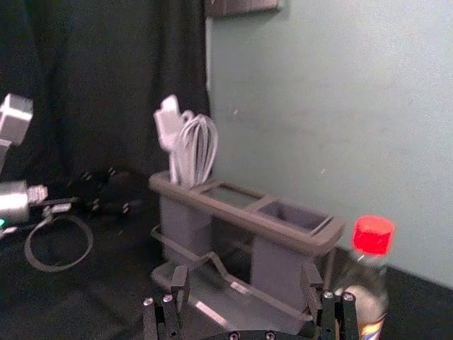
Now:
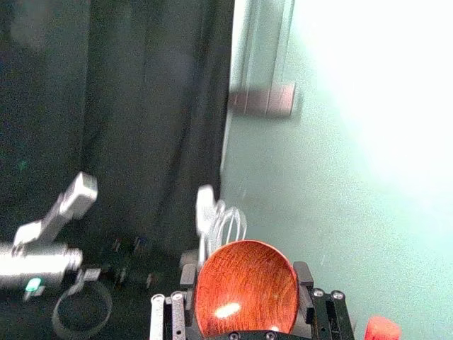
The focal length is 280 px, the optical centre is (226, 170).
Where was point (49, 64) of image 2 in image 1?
out of view
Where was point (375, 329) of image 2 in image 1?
[365, 227]
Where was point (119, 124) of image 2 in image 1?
[81, 46]
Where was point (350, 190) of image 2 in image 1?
[349, 91]
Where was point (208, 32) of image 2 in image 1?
out of view
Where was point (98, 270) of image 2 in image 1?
[68, 204]
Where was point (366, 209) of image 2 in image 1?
[367, 109]
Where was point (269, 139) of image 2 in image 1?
[255, 44]
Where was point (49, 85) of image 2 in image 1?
out of view
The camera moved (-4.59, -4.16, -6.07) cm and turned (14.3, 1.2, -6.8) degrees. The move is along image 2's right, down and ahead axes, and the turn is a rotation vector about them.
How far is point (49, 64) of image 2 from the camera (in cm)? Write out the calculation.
Match in image 1: out of view, so can't triangulate
Depth ≈ 70.8 cm
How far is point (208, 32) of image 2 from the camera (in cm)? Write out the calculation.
Match in image 1: out of view, so can't triangulate
Depth ≈ 99.0 cm
